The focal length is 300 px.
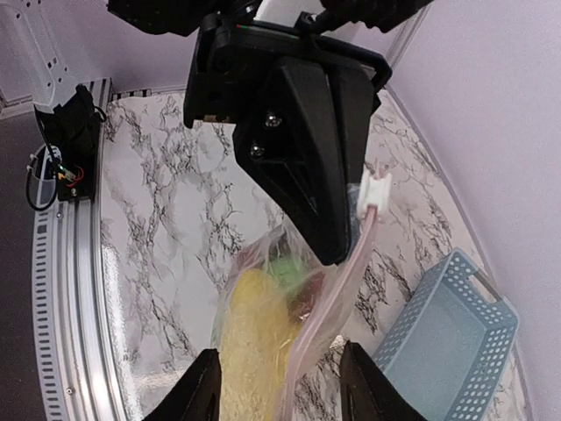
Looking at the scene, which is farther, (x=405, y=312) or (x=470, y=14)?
(x=470, y=14)

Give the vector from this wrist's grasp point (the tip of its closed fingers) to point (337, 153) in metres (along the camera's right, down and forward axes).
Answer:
(0.021, -0.072, 0.015)

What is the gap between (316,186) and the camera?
111mm

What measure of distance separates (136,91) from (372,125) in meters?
0.546

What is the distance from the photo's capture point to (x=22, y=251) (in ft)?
1.206

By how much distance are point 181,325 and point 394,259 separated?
36.7cm

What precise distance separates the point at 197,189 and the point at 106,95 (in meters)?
0.326

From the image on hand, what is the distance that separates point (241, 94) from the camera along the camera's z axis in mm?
126

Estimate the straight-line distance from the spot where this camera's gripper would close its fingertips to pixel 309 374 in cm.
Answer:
34.7

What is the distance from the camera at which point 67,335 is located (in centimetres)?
33.3

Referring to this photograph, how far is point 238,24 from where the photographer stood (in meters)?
0.109

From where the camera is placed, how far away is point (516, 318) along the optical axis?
0.396 metres

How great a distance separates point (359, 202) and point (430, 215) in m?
0.545

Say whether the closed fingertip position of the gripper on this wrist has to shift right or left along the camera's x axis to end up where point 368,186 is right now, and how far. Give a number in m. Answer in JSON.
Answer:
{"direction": "right", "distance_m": 0.032}

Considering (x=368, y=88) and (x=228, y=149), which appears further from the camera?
(x=228, y=149)

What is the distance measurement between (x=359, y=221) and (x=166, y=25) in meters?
0.182

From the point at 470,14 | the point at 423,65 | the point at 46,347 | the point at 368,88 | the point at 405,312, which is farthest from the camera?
the point at 423,65

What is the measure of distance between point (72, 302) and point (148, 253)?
14.2 cm

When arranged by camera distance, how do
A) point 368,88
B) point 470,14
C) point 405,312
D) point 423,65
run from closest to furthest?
1. point 368,88
2. point 405,312
3. point 470,14
4. point 423,65

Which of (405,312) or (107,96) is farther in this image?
(107,96)

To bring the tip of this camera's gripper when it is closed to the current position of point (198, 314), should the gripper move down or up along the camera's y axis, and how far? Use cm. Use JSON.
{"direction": "down", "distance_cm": 9.7}

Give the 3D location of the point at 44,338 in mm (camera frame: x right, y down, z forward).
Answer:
(-332, 189, 320)

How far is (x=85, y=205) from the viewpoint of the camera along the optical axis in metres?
0.432

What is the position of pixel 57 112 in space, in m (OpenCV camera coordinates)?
(-0.302, -0.133, 0.332)

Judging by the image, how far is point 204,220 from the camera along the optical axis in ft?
1.529

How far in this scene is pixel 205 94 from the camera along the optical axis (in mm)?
123

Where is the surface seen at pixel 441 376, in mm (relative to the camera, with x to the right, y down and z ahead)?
(285, 287, 405)
